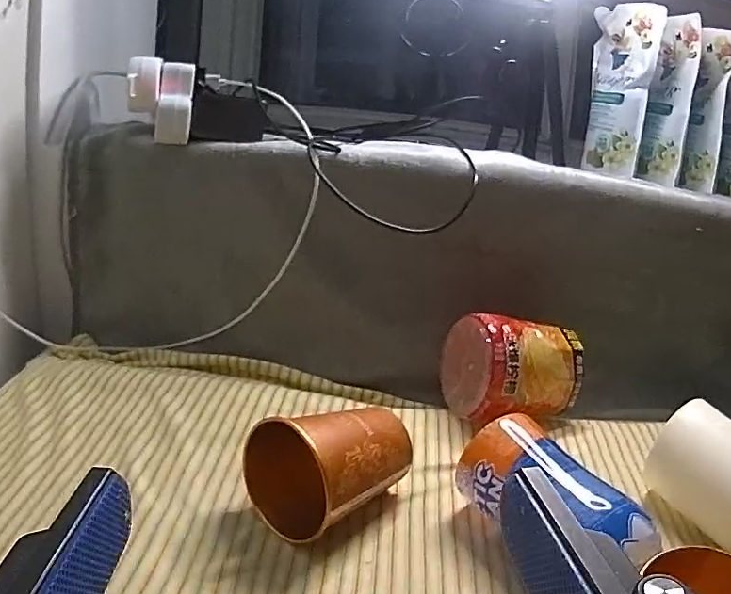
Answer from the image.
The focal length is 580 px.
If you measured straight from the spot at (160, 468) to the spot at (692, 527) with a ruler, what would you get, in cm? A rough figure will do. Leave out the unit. 37
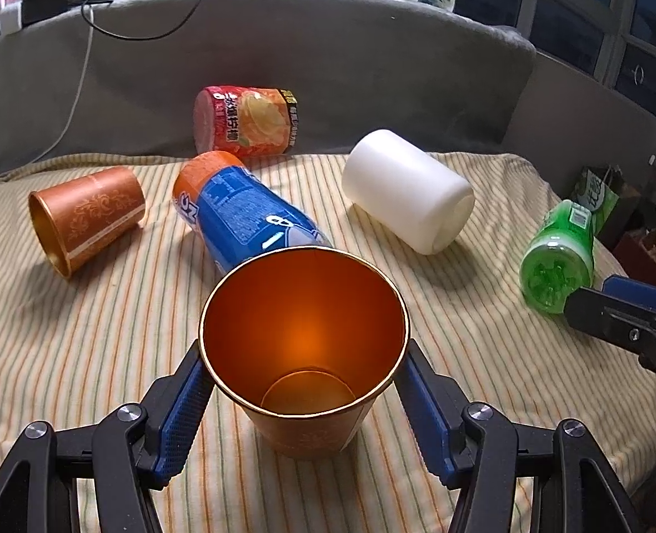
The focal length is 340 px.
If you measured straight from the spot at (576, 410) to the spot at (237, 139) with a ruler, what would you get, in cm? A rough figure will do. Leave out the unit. 37
